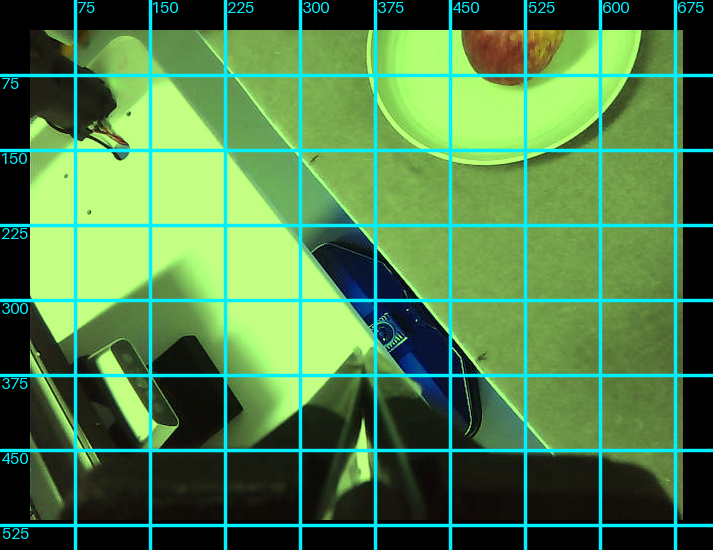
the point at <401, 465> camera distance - 3.1in.
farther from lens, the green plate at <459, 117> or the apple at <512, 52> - The green plate.
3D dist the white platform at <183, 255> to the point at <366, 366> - 13.6in.
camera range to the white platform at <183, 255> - 16.5in.
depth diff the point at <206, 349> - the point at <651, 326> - 3.0in.
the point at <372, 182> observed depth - 15.4in.
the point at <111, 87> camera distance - 18.0in.
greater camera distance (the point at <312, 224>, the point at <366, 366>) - The point at <312, 224>.
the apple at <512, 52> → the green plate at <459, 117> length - 2.8in.
